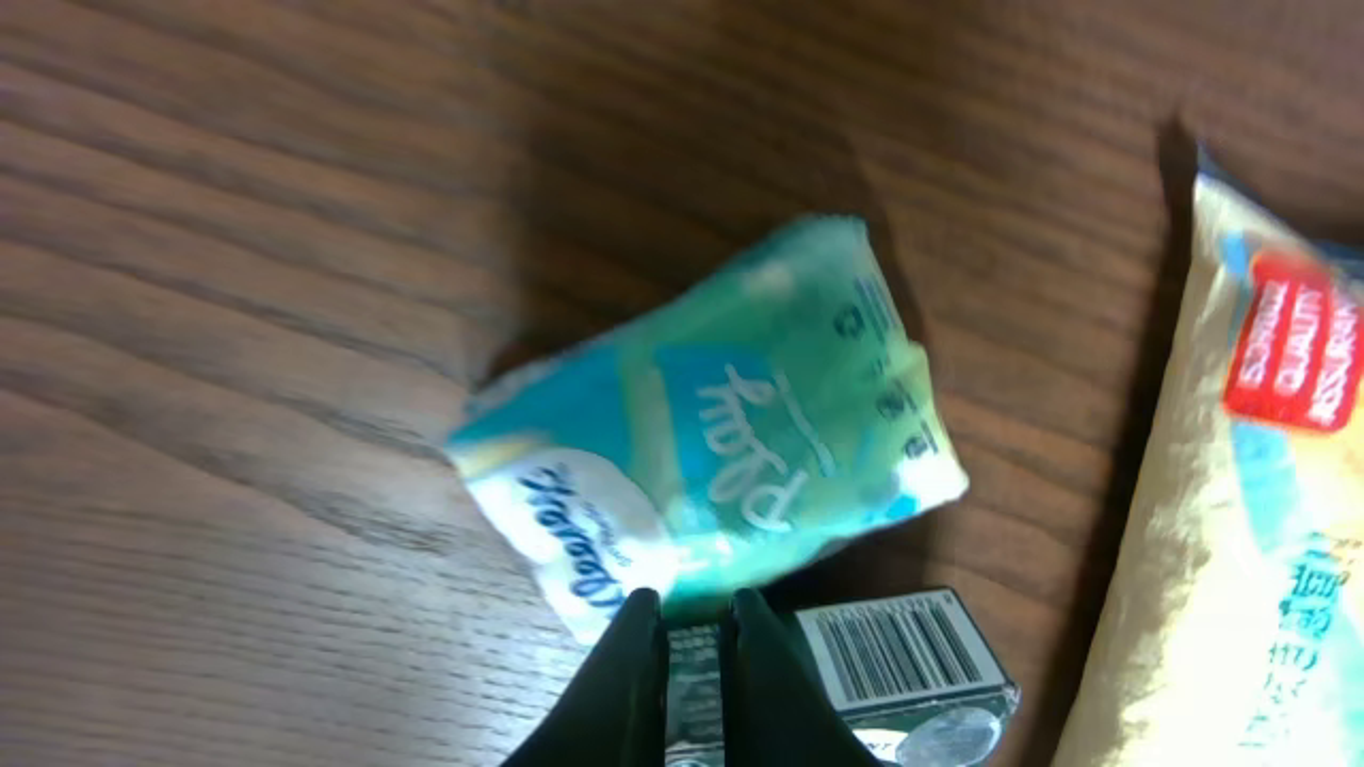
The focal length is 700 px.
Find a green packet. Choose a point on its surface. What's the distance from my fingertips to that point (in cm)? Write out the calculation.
Where the fingertips would meet: at (681, 629), depth ≈ 9.5 cm
Green packet: at (678, 457), depth ≈ 10.4 cm
Ahead = object depth - fingertip depth = 10.4 - 9.5 = 0.9 cm
Right of the fingertips ≈ 0.0 cm
Down from the fingertips ≈ -2.3 cm
Distance = sqrt(ahead^2 + right^2 + down^2) = sqrt(0.9^2 + 0.0^2 + (-2.3)^2) = 2.5 cm
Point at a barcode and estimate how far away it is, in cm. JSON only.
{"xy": [898, 648], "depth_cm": 11.6}
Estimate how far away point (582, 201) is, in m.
0.126
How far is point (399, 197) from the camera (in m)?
0.122
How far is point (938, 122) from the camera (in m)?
0.130
